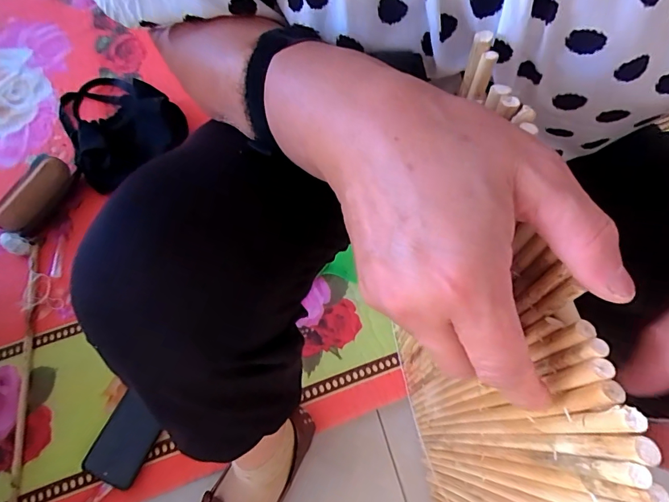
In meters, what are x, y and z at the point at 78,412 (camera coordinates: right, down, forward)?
(-0.363, 0.229, 0.589)

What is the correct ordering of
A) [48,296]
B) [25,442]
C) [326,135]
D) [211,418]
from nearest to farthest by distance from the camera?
1. [326,135]
2. [211,418]
3. [25,442]
4. [48,296]

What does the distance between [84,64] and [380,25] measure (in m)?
0.982

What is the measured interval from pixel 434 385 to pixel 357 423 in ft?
0.642

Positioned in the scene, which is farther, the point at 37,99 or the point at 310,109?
the point at 37,99

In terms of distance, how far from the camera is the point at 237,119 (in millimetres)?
242

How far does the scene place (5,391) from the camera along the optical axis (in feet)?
1.996

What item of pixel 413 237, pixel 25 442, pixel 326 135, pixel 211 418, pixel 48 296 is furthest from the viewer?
pixel 48 296

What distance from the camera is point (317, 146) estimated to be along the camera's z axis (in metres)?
0.183

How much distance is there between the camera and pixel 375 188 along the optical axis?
0.160 meters

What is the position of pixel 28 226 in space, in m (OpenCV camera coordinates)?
(-0.515, -0.042, 0.699)

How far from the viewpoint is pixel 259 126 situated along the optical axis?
0.763ft

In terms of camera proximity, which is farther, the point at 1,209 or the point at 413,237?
the point at 1,209

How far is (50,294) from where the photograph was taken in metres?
0.659

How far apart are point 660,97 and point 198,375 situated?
30.8 cm

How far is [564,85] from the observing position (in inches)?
8.81

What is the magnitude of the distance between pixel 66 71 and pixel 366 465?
1.018 m

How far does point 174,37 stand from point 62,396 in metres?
0.549

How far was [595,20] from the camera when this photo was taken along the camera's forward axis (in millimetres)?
186

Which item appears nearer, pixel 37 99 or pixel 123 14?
pixel 123 14

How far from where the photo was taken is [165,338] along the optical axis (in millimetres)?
242

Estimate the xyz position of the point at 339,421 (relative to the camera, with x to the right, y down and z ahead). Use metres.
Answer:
(0.007, 0.238, 0.582)

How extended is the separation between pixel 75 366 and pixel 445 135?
2.169ft
